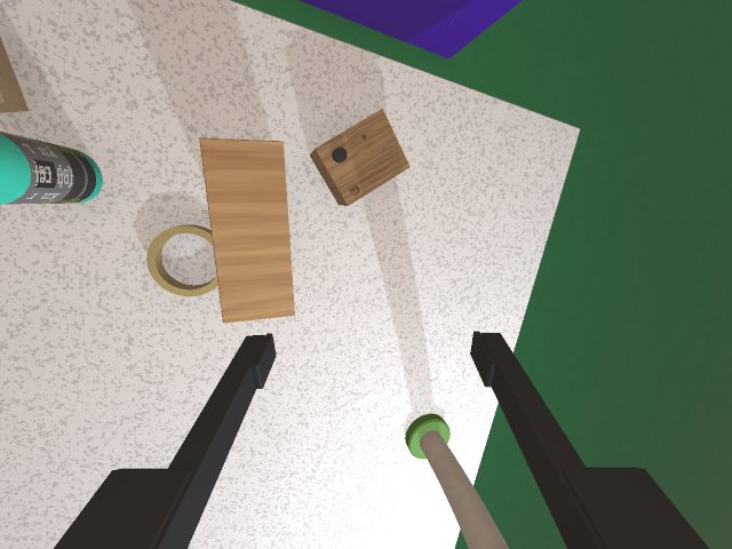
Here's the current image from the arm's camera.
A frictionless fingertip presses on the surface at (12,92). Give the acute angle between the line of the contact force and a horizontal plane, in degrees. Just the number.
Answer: 0
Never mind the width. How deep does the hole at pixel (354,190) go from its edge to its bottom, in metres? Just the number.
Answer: 0.007
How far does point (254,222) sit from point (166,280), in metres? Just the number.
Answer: 0.231
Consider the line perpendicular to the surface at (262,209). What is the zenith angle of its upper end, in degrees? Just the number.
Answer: 0
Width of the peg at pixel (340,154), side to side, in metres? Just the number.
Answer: 0.017
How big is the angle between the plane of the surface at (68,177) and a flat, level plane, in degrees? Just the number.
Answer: 90
